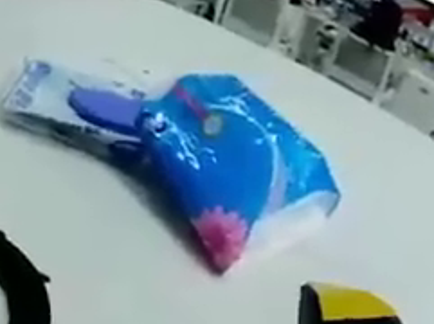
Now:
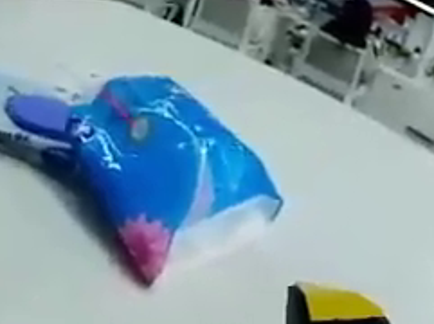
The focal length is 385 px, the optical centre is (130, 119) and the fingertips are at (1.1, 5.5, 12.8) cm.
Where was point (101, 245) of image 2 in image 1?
[173, 236]
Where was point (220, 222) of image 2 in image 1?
[289, 214]
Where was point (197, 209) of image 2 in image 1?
[273, 201]
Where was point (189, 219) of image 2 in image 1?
[267, 210]
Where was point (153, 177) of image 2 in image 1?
[230, 170]
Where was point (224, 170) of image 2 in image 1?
[294, 165]
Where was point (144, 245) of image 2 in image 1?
[221, 235]
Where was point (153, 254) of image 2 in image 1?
[230, 244]
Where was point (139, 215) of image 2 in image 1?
[216, 206]
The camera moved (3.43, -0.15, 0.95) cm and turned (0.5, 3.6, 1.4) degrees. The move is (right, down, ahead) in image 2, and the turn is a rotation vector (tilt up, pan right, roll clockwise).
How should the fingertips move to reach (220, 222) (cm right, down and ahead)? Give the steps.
Match in image 1: (289, 214)
Lens distortion: too large to triangulate
Depth ≈ 22.1 cm
Right of the camera ≈ 5.4 cm
Down from the camera ≈ 6.2 cm
From the fingertips = (right, down, depth) - fingertips = (5.4, 6.2, 22.1) - (1.1, 5.5, 12.8) = (4.3, 0.7, 9.3) cm
Is that point where the fingertips would close? no
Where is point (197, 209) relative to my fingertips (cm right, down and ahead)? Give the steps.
Match in image 1: (273, 201)
Lens distortion: too large to triangulate
Depth ≈ 20.6 cm
Right of the camera ≈ 3.7 cm
Down from the camera ≈ 5.0 cm
From the fingertips = (right, down, depth) - fingertips = (3.7, 5.0, 20.6) - (1.1, 5.5, 12.8) = (2.6, -0.5, 7.8) cm
Is that point where the fingertips would close? no
